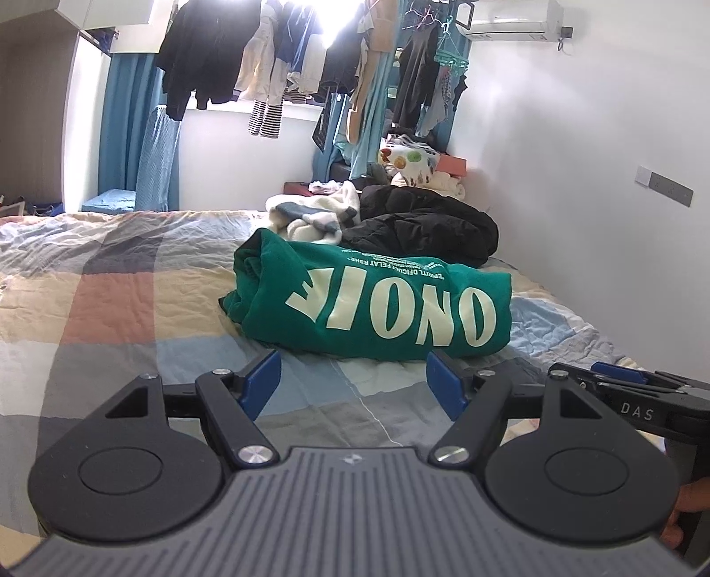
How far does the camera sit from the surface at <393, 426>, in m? 0.382 meters or so.
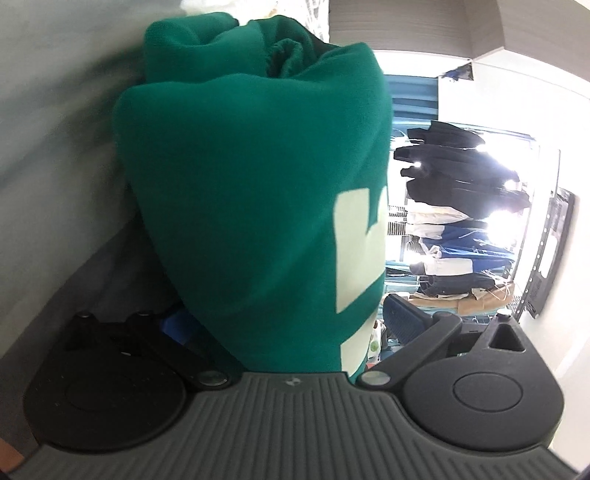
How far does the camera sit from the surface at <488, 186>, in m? 1.226 meters or so.
